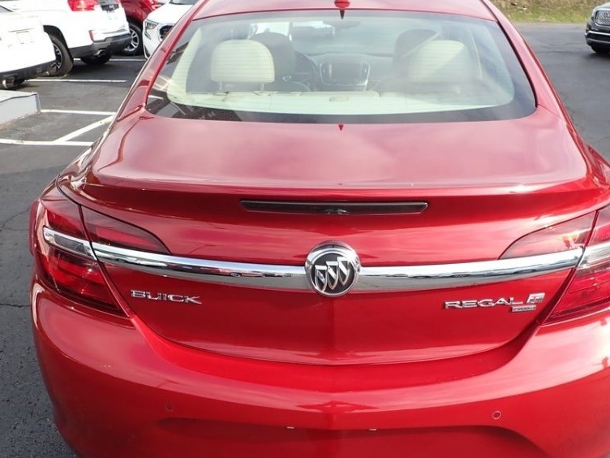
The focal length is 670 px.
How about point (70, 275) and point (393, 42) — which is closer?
point (70, 275)

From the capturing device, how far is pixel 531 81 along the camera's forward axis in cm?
238

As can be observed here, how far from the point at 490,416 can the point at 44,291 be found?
1.29 metres

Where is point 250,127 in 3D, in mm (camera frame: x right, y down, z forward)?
(-164, -304, 2042)

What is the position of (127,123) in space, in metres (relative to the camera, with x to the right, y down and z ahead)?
(-0.58, -0.34, 2.23)

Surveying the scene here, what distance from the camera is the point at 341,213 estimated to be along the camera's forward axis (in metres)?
1.63

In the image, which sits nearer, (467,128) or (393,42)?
(467,128)

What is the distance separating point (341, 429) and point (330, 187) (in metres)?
0.60

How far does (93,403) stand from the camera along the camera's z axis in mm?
1808

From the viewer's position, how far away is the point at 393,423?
1.63 m

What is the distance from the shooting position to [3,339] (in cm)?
343

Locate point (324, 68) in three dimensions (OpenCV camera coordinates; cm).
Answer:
(8, -64, 273)

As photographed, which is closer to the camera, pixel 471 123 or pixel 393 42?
pixel 471 123

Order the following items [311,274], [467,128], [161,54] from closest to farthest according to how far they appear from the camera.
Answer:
1. [311,274]
2. [467,128]
3. [161,54]

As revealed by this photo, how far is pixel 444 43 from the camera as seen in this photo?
2561 mm

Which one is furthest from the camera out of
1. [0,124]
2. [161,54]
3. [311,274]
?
[0,124]

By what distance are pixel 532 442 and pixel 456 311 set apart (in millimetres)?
398

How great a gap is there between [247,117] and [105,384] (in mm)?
913

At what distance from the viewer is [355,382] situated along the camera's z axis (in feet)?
5.43

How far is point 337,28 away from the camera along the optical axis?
2.76m

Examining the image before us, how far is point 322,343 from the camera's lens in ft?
5.56

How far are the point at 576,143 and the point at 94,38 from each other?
36.5 ft

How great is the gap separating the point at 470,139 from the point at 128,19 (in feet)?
45.0
